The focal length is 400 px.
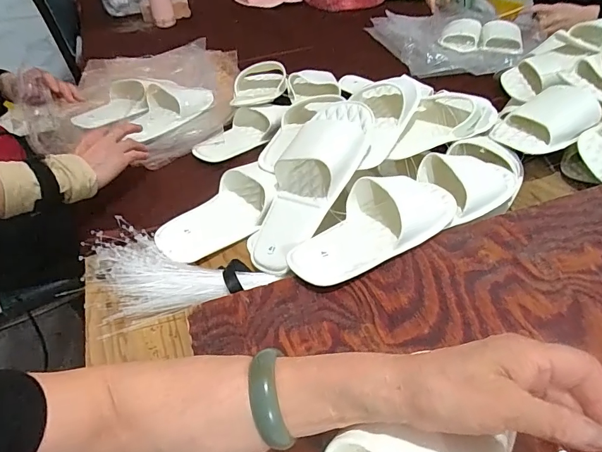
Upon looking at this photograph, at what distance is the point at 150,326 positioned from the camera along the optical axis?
443mm

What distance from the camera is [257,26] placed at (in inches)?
53.23

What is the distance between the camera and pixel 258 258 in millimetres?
495

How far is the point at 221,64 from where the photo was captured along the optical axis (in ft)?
3.24

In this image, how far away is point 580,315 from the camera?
38.4 centimetres

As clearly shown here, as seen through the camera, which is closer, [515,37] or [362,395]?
[362,395]

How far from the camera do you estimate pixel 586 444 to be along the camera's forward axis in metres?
0.22

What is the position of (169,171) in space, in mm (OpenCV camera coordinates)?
(-228, -94, 693)

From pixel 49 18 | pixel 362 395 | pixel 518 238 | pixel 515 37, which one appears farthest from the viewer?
pixel 49 18

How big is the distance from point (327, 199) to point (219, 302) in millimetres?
173

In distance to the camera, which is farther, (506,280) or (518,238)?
(518,238)

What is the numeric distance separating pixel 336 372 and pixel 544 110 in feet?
1.93

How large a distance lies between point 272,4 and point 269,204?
3.965ft

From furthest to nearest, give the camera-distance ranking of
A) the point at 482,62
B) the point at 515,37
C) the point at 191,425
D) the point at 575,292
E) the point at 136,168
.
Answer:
the point at 515,37, the point at 482,62, the point at 136,168, the point at 575,292, the point at 191,425

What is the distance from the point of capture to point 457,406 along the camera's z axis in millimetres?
222

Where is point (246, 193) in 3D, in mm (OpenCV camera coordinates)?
(-80, -48, 595)

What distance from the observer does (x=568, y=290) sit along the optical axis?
1.338 feet

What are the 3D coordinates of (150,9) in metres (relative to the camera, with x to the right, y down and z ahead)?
(-0.501, -0.718, 1.334)

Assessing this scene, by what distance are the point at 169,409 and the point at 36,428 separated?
7.7cm

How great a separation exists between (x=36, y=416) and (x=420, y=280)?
1.129 ft

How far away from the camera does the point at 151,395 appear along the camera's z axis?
0.28 meters

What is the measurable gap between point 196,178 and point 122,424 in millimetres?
469
